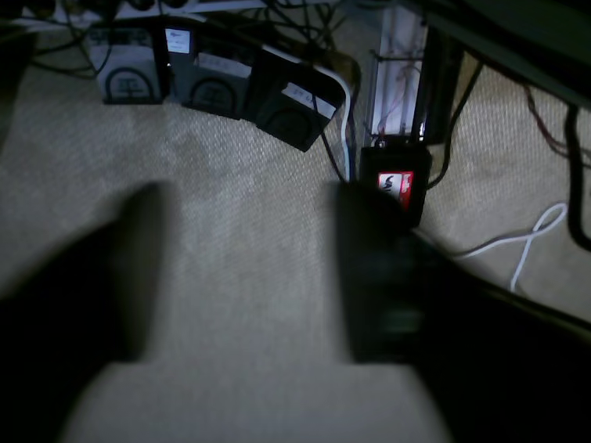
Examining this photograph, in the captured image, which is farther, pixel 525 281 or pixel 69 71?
pixel 525 281

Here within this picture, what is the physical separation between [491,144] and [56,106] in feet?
2.272

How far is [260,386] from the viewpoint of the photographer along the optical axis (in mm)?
973

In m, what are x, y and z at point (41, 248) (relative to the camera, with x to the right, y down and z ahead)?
(-0.477, 0.050, 0.756)

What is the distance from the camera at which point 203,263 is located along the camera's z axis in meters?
0.790

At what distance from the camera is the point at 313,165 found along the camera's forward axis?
2.310 ft

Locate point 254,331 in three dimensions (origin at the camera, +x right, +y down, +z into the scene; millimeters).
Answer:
(-89, 232, 884)

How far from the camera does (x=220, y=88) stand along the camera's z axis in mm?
592

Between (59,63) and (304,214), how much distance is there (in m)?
0.445

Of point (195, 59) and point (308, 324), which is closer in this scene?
point (195, 59)

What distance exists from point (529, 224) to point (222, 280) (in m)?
0.574

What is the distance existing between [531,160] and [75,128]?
74.4 centimetres

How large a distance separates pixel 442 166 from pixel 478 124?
3.28 inches

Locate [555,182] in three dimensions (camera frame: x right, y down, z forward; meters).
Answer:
(0.442, -0.065, 0.769)

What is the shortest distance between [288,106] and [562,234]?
1.892ft

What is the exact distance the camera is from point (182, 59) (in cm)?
56.9

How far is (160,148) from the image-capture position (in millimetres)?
673

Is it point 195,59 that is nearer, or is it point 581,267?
point 195,59

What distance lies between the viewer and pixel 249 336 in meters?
0.892

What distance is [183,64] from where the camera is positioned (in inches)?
22.55

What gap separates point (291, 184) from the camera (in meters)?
0.718
